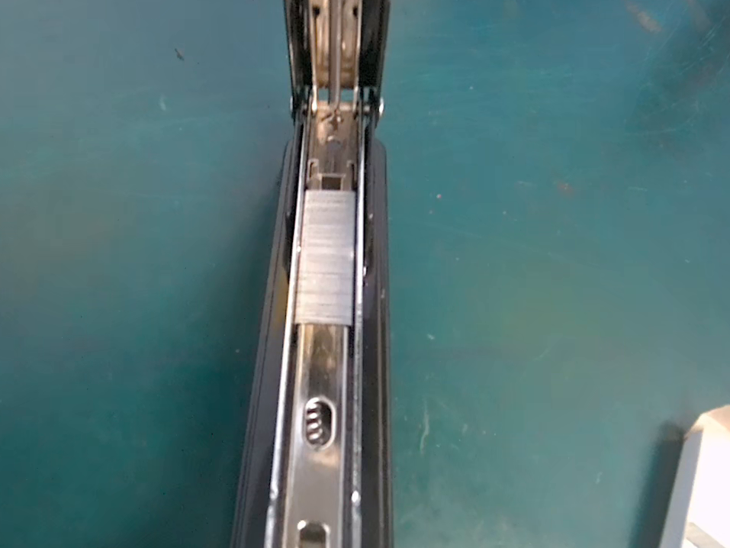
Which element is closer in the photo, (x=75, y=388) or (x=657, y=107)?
(x=75, y=388)

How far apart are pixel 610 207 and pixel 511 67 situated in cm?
6.7

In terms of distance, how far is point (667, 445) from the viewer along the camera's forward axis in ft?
0.539

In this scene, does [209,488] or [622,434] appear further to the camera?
[622,434]

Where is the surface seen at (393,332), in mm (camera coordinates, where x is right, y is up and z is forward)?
(7, -16, 149)

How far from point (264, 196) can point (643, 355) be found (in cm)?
13.0

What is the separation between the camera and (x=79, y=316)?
0.120m

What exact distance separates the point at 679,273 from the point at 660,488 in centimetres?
7.6

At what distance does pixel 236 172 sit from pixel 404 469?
0.306ft

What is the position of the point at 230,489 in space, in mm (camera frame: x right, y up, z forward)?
(-32, -47, 116)

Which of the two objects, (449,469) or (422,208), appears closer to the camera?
(449,469)

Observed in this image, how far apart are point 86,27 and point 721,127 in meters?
0.265

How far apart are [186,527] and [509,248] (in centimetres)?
12.6

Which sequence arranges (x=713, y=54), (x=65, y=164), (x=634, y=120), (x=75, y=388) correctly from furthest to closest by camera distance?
(x=713, y=54)
(x=634, y=120)
(x=65, y=164)
(x=75, y=388)

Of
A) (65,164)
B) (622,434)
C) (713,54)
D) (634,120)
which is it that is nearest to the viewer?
(65,164)

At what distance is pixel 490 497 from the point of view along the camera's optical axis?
0.451 ft

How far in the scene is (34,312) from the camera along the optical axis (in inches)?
4.59

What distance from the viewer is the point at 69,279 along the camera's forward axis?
4.84 inches

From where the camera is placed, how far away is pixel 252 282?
141 millimetres

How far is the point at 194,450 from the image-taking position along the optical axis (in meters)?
0.116

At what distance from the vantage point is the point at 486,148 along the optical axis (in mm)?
197

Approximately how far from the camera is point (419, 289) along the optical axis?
6.25 inches

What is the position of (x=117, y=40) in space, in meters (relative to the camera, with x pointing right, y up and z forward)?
(-0.083, 0.072, 0.162)
